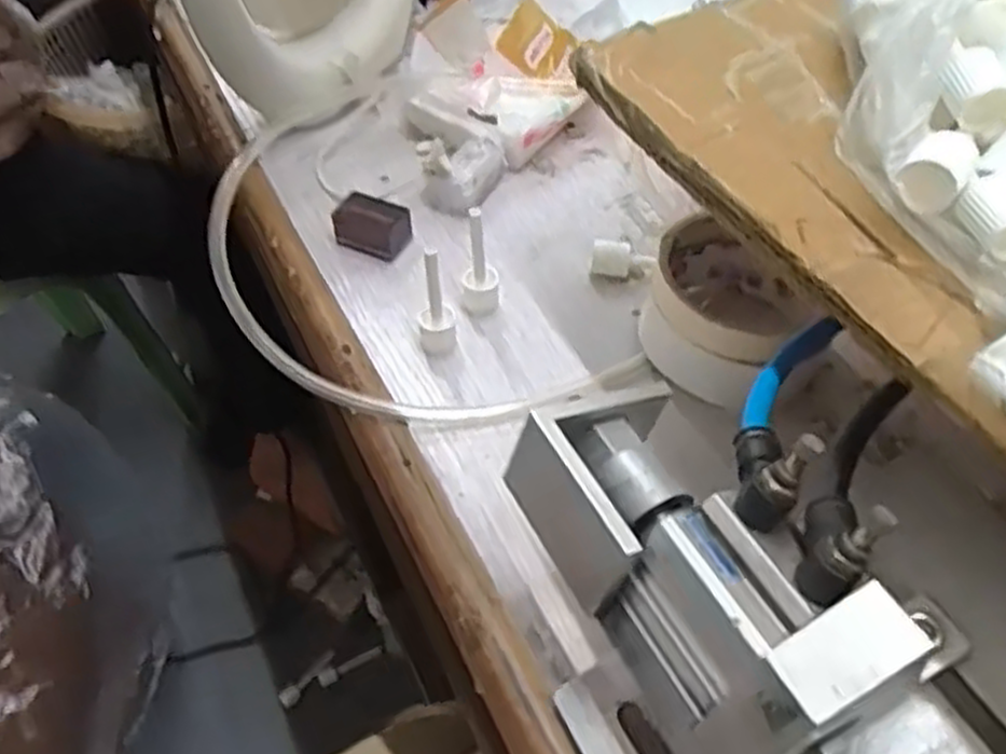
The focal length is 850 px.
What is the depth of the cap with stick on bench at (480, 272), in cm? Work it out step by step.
Endpoints: (480, 209), (480, 317)
Physical span ≈ 5.5 cm
Span in the image = 317 - 209 = 108 px
Depth = focal length · physical span / span in the image = 850 · 5.5 / 108 = 43.3 cm
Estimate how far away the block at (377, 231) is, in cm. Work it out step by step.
Endpoints: (332, 213), (412, 240)
Physical span ≈ 4.8 cm
Span in the image = √((412 - 332)² + (240 - 213)²) = 84 px
Depth = focal length · physical span / span in the image = 850 · 4.8 / 84 = 48.6 cm
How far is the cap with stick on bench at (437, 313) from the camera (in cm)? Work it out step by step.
Endpoints: (437, 253), (437, 357)
Physical span ≈ 5.0 cm
Span in the image = 357 - 253 = 104 px
Depth = focal length · physical span / span in the image = 850 · 5.0 / 104 = 40.9 cm
